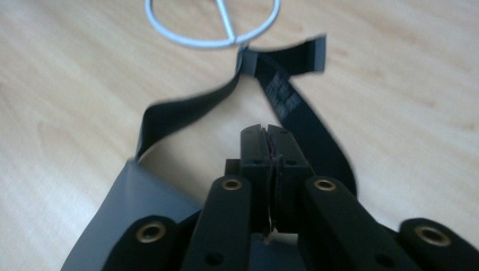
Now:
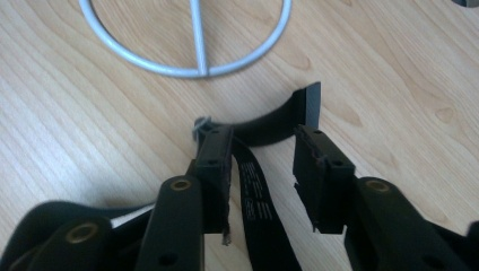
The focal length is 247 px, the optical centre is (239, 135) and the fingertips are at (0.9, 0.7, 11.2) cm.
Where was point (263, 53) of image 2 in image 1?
[269, 24]
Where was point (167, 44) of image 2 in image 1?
[206, 33]
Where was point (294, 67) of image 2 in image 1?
[292, 29]
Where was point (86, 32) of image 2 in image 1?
[155, 34]
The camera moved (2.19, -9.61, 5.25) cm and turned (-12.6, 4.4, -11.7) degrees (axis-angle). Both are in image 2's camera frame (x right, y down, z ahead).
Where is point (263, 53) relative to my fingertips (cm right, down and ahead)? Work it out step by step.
In image 1: (269, 24)
Lens distortion: small
Corrected for the turn = (269, 24) rotated by (12.6, -4.4, 11.7) degrees = (283, -40)
Disparity in y = -40 - 53 = -93 px
Pixels from centre = -40 - 135 = -175 px
Depth = (focal length * move down - pixels from centre * move ahead) / disparity = (247 * (-9.61) - (-175) * 5.25) / (-93) = (-2373.67 - (-918.75)) / (-93) = -1454.92 / (-93) = 15.6 cm
Right of the camera = (x - centre x) * depth / focal length = (263 - 239) * 15.6 / 247 = 1.5 cm
Down from the camera = (y - centre y) * depth / focal length = (53 - 135) * 15.6 / 247 = -5.2 cm
Offset = (right, down, depth) - fingertips = (1.5, -5.2, 15.6) - (0.9, 0.7, 11.2) = (0.6, -5.9, 4.4) cm
Is that point where the fingertips would close? no
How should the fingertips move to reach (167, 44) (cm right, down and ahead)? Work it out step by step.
In image 1: (206, 33)
Lens distortion: small
Corrected for the turn = (206, 33) rotated by (12.6, -4.4, 11.7) degrees = (211, -47)
Disparity in y = -47 - 44 = -91 px
Pixels from centre = -47 - 135 = -182 px
Depth = (focal length * move down - pixels from centre * move ahead) / disparity = (247 * (-9.61) - (-182) * 5.25) / (-91) = (-2373.67 - (-955.5)) / (-91) = -1418.17 / (-91) = 15.6 cm
Right of the camera = (x - centre x) * depth / focal length = (167 - 239) * 15.6 / 247 = -4.5 cm
Down from the camera = (y - centre y) * depth / focal length = (44 - 135) * 15.6 / 247 = -5.7 cm
Offset = (right, down, depth) - fingertips = (-4.5, -5.7, 15.6) - (0.9, 0.7, 11.2) = (-5.4, -6.4, 4.4) cm
Is that point where the fingertips would close? no
